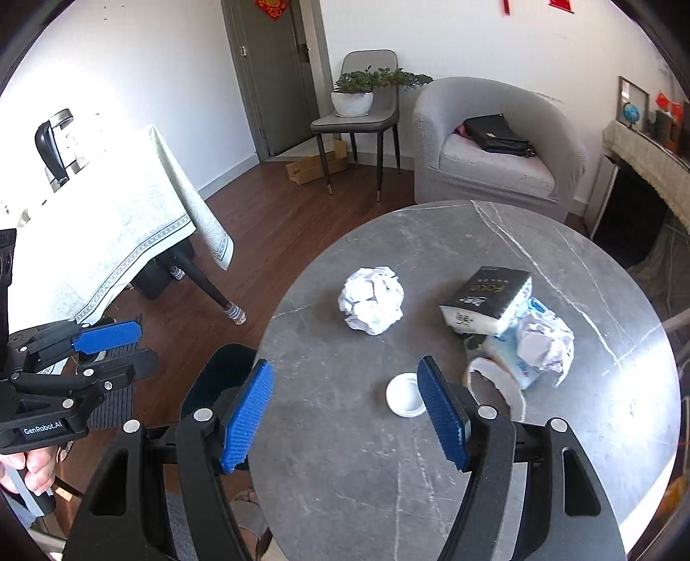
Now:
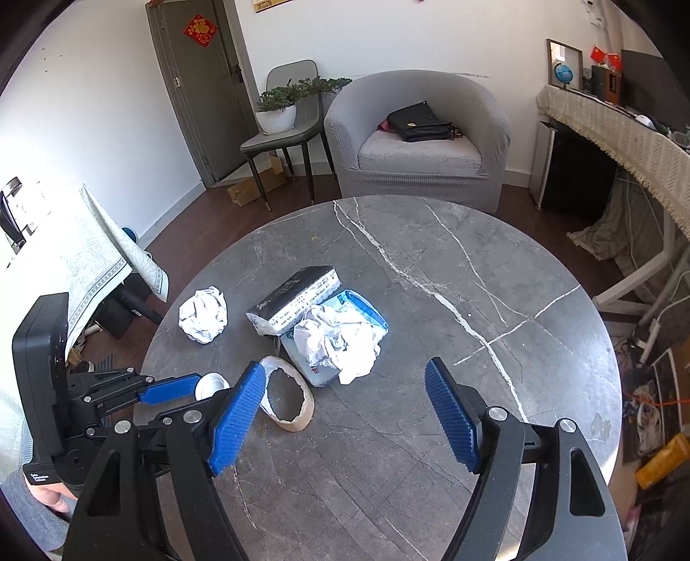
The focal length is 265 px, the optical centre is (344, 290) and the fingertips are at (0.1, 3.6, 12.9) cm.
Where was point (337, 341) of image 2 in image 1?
[567, 347]
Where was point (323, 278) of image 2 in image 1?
[527, 283]
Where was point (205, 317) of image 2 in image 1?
[386, 304]
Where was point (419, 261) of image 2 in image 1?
[565, 280]
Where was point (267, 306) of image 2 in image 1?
[485, 303]
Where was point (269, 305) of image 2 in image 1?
[487, 302]
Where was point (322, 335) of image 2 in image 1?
[560, 340]
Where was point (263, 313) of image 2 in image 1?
[487, 311]
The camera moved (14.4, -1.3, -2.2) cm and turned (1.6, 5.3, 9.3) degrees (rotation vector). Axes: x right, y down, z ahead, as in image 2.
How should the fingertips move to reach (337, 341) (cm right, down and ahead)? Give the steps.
In image 1: (567, 347)
Lens distortion: too large to triangulate
Depth ~ 15.9 cm
Right of the camera = (x - centre x) * depth / focal length = (337 - 344) * 15.9 / 265 = -0.4 cm
Down from the camera = (y - centre y) * depth / focal length = (341 - 290) * 15.9 / 265 = 3.1 cm
From the fingertips = (right, down, depth) - fingertips = (-0.4, 3.1, 15.9) - (0.1, 3.6, 12.9) = (-0.5, -0.5, 3.0) cm
Would closing now pinch that exact spot? no
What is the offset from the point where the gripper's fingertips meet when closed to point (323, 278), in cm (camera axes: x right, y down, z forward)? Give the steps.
In image 1: (527, 283)
Lens distortion: too large to triangulate
Depth ~ 21.0 cm
Right of the camera = (x - centre x) * depth / focal length = (323 - 344) * 21.0 / 265 = -1.7 cm
Down from the camera = (y - centre y) * depth / focal length = (278 - 290) * 21.0 / 265 = -1.0 cm
From the fingertips = (right, down, depth) - fingertips = (-1.7, -1.0, 21.0) - (0.1, 3.6, 12.9) = (-1.8, -4.6, 8.1) cm
Would closing now pinch that exact spot? no
